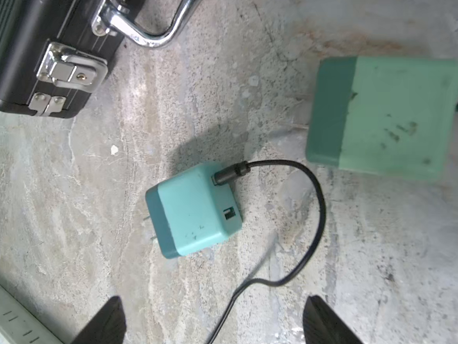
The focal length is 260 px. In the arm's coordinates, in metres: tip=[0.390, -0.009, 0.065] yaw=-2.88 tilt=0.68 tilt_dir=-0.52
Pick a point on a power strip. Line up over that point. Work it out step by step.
Power strip: at (1, 307)
Going straight down, the gripper lands at: (266, 257)
Offset right in the picture: about -0.286 m
Offset up in the picture: about -0.098 m
Picture right, in the arm's axes = (cos(yaw), sin(yaw)) = (cos(-2.88), sin(-2.88)) = (-0.966, -0.259)
Picture up, in the arm's axes = (-sin(yaw), cos(yaw)) = (0.259, -0.966)
Move = offset right * picture right + offset up * picture up = -0.286 * (-0.966, -0.259) + (-0.098) * (0.259, -0.966) = (0.251, 0.169) m
Target = tip + move = (0.390, -0.009) + (0.251, 0.169) = (0.641, 0.160) m
Length of the move = sqrt(0.251^2 + 0.169^2) = 0.303 m
Lined up to begin with (within 0.02 m)? 0.303 >= 0.02, so no
